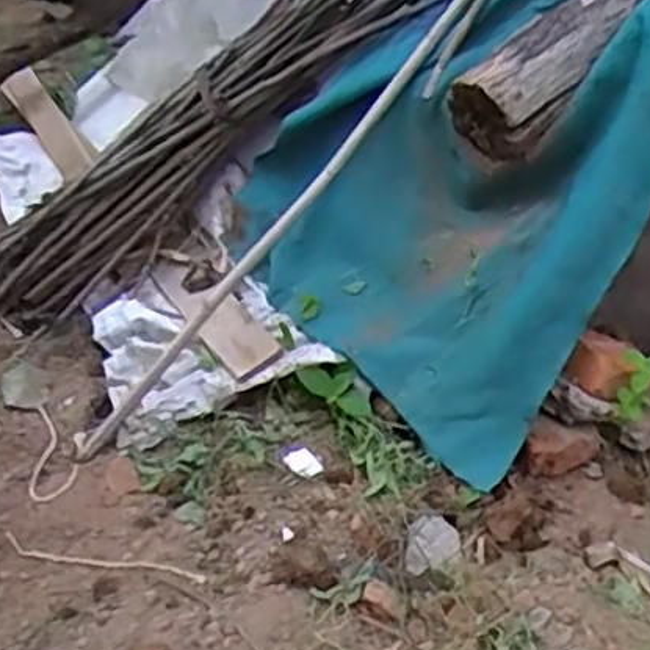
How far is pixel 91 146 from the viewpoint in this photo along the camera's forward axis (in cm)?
213.2

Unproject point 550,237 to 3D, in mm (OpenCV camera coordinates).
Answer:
(316, -123, 1248)

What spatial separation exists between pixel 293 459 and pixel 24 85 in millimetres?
1257

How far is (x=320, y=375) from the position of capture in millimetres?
1335

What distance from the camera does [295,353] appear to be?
1.342 meters

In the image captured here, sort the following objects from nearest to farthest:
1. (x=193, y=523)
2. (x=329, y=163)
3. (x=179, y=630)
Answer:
1. (x=179, y=630)
2. (x=193, y=523)
3. (x=329, y=163)

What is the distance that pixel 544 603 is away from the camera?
1067mm

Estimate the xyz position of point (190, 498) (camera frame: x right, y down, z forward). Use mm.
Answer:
(-182, 237, 1240)

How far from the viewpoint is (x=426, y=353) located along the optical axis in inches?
50.96

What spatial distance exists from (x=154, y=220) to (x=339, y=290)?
34.6cm

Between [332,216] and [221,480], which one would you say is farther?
[332,216]

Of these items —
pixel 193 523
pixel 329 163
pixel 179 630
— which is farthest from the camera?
pixel 329 163

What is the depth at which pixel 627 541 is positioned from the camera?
1205 mm

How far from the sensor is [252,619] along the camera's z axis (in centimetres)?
108.4

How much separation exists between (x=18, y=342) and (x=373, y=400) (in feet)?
2.087

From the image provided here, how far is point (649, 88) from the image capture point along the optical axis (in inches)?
46.01

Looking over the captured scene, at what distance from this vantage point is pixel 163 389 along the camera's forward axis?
136.5 centimetres

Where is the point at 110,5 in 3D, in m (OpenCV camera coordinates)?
(-0.515, -0.772, 2.237)

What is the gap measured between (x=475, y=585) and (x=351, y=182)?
0.635m

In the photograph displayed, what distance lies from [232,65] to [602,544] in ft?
3.048

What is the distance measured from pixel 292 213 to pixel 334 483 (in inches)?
16.42

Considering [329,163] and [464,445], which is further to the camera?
[329,163]

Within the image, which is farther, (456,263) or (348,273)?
(348,273)
